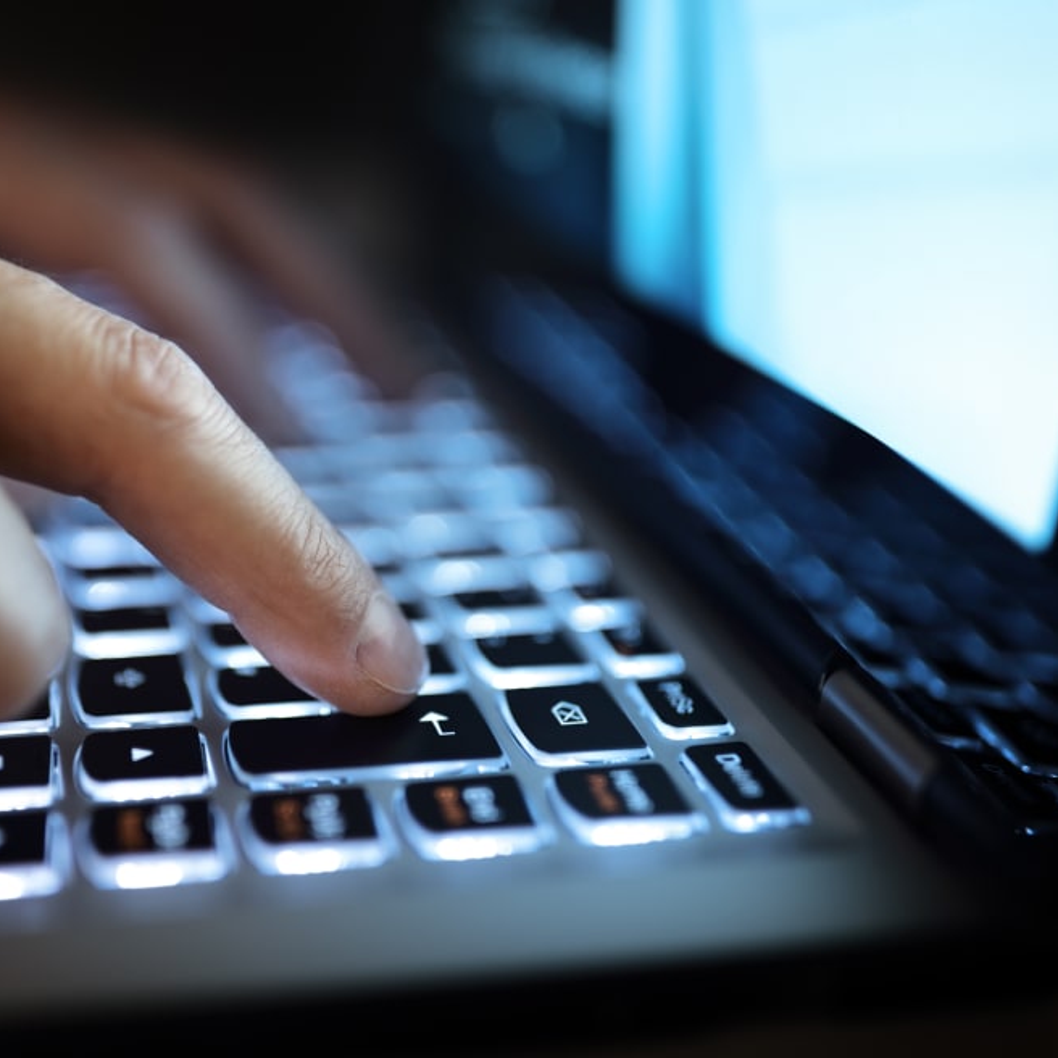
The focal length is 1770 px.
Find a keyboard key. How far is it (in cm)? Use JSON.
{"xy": [365, 744], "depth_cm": 22.1}
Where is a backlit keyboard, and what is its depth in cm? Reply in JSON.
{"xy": [321, 774], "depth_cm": 21.5}
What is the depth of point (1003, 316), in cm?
23.5
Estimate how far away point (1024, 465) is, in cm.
23.1
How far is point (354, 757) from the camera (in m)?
0.218
